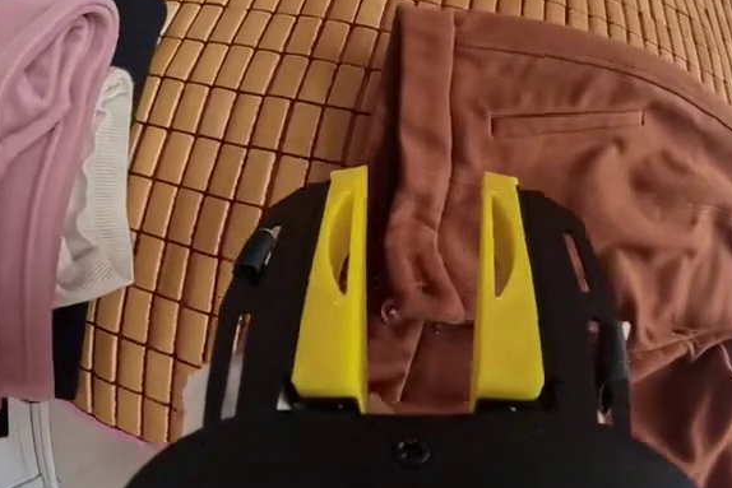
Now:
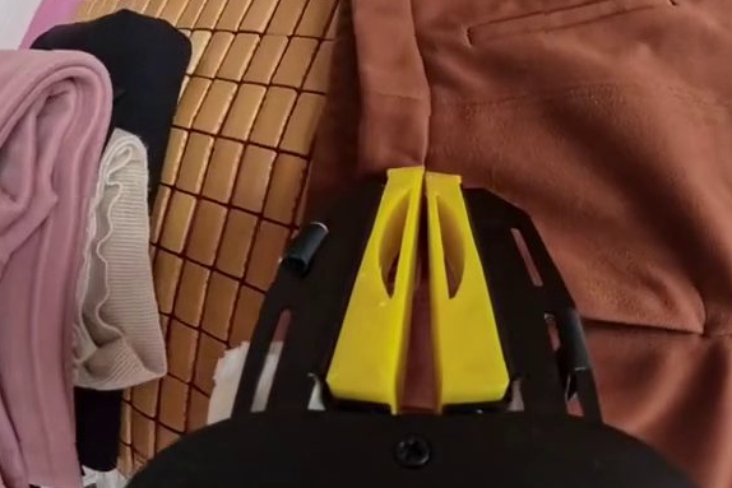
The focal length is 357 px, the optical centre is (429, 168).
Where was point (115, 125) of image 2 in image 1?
[113, 61]
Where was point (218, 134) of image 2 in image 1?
[188, 80]
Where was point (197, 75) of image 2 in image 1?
[168, 36]
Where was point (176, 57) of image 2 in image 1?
[157, 18]
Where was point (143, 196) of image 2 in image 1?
[126, 125]
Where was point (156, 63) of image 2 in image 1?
[143, 19]
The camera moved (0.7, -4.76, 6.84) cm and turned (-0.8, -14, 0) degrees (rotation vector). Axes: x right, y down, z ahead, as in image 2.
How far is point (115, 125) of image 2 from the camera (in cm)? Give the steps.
In image 1: (113, 61)
Lens distortion: too large to triangulate
Depth ≈ 14.1 cm
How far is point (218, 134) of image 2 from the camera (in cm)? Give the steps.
In image 1: (188, 80)
Lens distortion: too large to triangulate
Depth ≈ 19.3 cm
